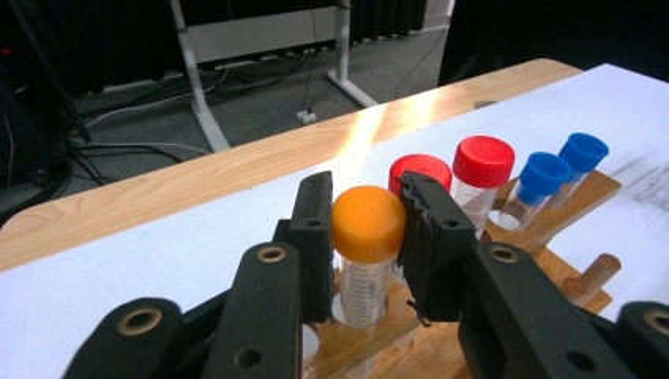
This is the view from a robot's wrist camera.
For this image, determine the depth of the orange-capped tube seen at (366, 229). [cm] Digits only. 8.5
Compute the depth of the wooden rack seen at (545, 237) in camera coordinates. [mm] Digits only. 162
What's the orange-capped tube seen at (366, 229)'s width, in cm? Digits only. 1.5
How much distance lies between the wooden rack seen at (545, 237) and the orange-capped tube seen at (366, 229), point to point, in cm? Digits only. 12.1
